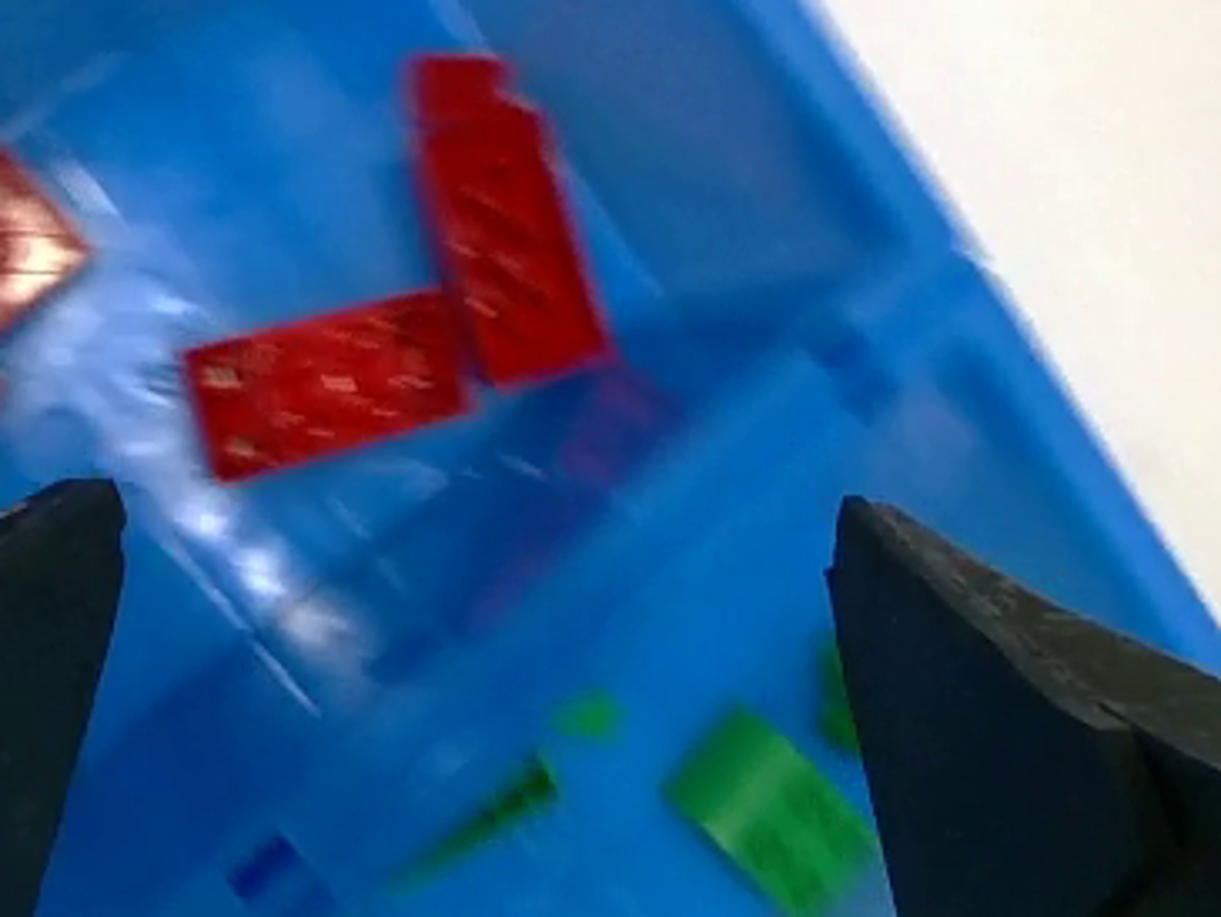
For the green block at (747, 788), the width is 1.3in.
The z-distance from the camera to the green block at (747, 788) is 13.6in.
The object referred to as the green block at (747, 788) is roughly 2.2in long.
